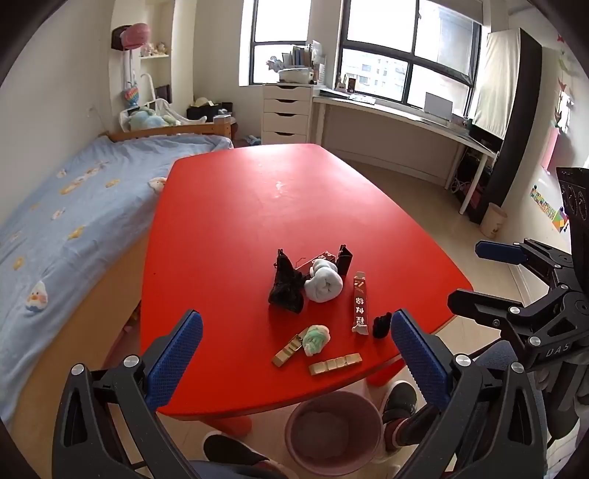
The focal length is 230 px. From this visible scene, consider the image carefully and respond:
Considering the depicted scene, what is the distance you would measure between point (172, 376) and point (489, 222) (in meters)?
1.951

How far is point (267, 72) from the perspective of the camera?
1798mm

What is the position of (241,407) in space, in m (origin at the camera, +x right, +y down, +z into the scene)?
(-0.055, 0.157, 0.181)

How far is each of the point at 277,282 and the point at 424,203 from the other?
1.667 m

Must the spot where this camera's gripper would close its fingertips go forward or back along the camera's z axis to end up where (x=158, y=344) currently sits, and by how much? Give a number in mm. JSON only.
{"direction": "back", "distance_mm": 56}

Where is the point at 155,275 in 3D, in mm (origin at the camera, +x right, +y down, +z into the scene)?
(-213, 38, 293)

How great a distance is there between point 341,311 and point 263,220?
8.74 inches

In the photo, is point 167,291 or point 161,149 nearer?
point 167,291

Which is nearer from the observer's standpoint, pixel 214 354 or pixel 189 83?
pixel 214 354

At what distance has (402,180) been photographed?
180.0 cm

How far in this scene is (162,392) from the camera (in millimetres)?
61

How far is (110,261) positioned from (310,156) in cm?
67.2

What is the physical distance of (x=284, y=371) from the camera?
8.48 inches

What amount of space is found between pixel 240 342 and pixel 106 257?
0.490 meters

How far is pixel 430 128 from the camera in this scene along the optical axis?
1.137 m

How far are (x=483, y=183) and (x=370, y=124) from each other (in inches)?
43.52

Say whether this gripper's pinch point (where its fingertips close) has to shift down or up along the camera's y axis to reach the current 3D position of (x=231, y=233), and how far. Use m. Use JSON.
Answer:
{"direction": "up", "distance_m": 0.062}

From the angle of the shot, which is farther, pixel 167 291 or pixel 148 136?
pixel 148 136

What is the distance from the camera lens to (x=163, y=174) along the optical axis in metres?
0.664

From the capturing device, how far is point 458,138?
109.7 cm

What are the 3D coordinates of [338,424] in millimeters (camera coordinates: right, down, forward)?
(115, 488, 490)

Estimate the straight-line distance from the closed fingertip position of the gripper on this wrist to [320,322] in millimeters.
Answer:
146

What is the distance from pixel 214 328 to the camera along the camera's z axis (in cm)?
24.5

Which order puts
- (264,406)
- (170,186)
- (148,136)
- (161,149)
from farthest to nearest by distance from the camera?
(148,136), (161,149), (170,186), (264,406)

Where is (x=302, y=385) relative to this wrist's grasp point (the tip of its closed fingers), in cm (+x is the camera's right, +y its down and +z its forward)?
(0.6, 10.5, 7.5)

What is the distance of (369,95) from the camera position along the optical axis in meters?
1.699

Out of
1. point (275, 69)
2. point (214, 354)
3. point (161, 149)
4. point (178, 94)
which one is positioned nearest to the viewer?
point (214, 354)
